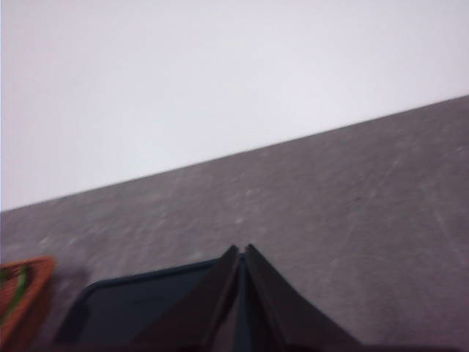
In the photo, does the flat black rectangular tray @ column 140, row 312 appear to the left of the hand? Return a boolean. true
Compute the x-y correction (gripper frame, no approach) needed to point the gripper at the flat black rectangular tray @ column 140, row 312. left 12.6 centimeters, down 23.8 centimeters
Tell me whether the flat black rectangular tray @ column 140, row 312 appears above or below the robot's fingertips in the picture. below
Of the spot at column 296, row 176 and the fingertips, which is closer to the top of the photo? the spot at column 296, row 176
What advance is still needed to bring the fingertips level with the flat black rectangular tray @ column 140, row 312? 22.1 centimeters
